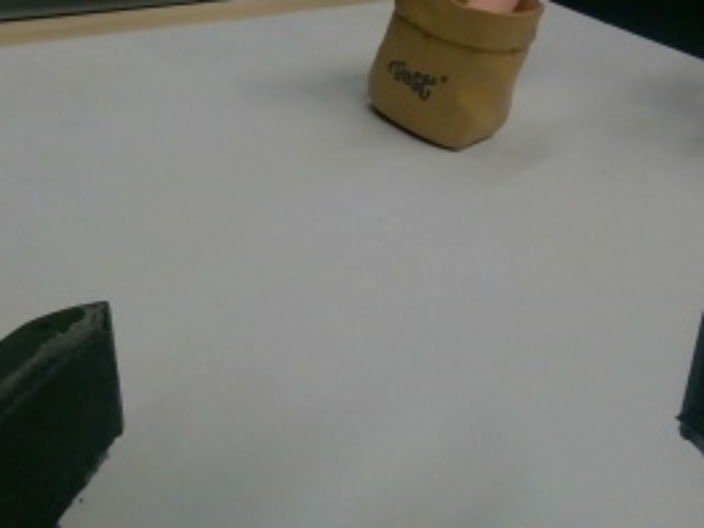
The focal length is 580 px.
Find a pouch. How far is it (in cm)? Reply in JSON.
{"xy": [454, 52], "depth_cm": 29.9}
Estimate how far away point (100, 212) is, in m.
0.240
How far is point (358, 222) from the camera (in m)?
0.265
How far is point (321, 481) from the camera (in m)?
0.166
